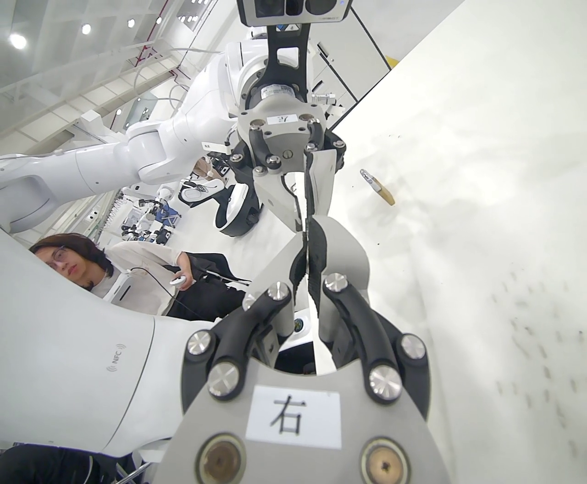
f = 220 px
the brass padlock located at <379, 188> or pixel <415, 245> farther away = brass padlock located at <379, 188>
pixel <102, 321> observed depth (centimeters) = 32
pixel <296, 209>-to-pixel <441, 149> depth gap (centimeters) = 16
